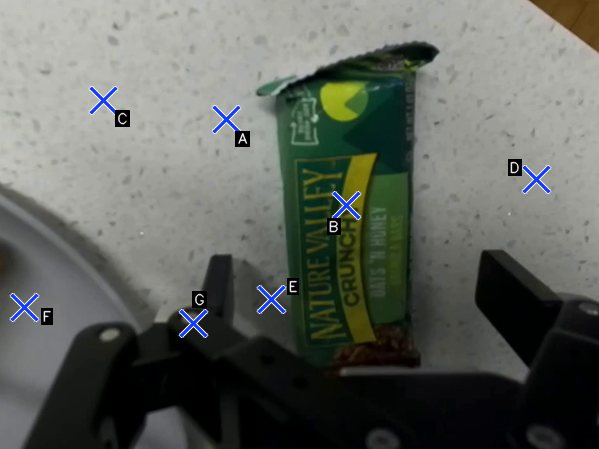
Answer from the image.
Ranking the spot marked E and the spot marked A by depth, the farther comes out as the spot marked E.
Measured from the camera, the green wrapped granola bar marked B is 145mm away.
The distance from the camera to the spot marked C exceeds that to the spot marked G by 36mm.
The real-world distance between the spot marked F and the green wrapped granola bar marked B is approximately 119mm.
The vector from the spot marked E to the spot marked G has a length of 69mm.
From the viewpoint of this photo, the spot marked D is 177mm away.
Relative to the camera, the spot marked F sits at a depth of 157mm.
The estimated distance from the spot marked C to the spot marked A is 40mm.
